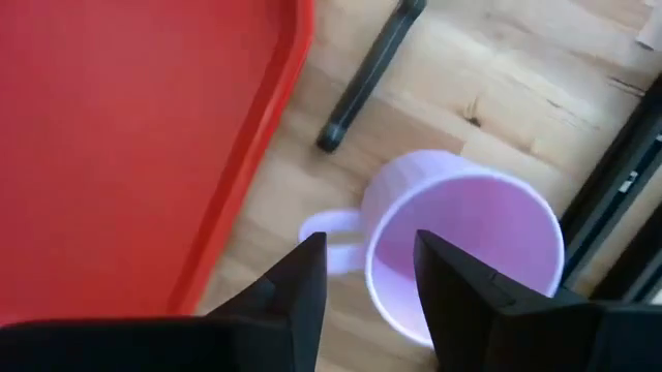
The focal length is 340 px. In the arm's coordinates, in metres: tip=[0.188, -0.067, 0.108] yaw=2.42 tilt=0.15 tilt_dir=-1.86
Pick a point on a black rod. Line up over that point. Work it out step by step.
Black rod: pixel (368, 71)
Where the gripper would land: (365, 175)
Gap right in the image ≈ 0.001 m
Gap up in the image ≈ 0.064 m
Image right, in the arm's axes = (cos(yaw), sin(yaw)) = (cos(2.42), sin(2.42)) = (-0.751, 0.661)
Image up, in the arm's axes = (-sin(yaw), cos(yaw)) = (-0.661, -0.751)
Move = gap right · image right + gap up · image up = 0.001 · (-0.751, 0.661) + 0.064 · (-0.661, -0.751) = (-0.043, -0.047) m
New position = tip + move = (0.188, -0.067) + (-0.043, -0.047) = (0.145, -0.114) m
Length of the move = √((-0.043)² + (-0.047)²) = 0.064 m
Lined up already (within 0.02 m)? 0.064 ≥ 0.02, so no
